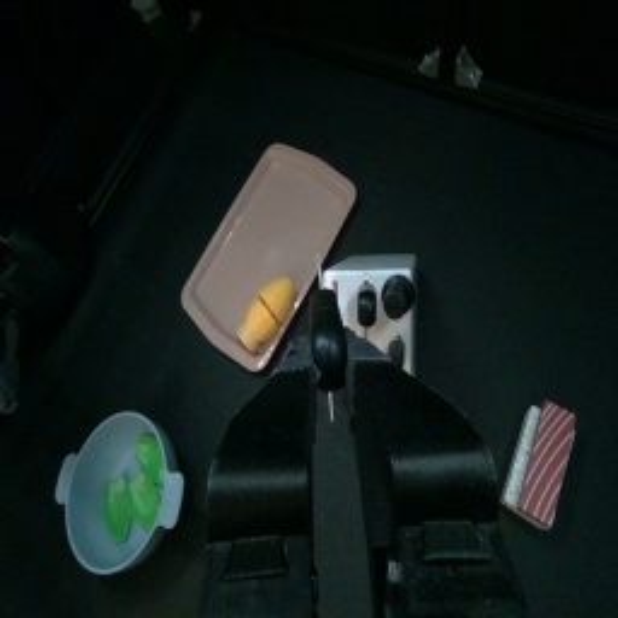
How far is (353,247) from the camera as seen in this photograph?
0.446 m

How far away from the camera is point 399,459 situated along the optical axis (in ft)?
0.242

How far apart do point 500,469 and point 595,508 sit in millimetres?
71

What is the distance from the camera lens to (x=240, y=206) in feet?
1.642

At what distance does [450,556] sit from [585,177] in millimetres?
448

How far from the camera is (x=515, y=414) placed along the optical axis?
34.9 centimetres

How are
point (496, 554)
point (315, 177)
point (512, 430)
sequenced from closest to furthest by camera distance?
point (496, 554) < point (512, 430) < point (315, 177)

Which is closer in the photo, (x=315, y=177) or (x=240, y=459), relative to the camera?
(x=240, y=459)

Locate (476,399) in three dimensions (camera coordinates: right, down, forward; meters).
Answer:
(0.161, 0.064, 0.362)

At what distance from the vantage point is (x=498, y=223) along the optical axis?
0.409m

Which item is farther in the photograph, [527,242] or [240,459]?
[527,242]

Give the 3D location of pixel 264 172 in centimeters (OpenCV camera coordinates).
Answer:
(-6.0, -13.9, 51.1)

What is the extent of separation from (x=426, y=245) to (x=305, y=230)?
0.469ft

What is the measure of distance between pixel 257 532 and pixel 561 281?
40.2cm

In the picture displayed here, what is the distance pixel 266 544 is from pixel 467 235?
0.400m

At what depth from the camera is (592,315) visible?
355 millimetres

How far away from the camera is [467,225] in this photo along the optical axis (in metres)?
0.418

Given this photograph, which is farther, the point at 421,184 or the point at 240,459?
the point at 421,184

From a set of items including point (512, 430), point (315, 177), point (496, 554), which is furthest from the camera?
point (315, 177)

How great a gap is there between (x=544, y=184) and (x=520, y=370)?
6.44 inches

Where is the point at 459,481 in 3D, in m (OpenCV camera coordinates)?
(0.029, 0.024, 0.071)

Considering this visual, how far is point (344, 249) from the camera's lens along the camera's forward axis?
44.9 cm

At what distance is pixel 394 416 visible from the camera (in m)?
0.086
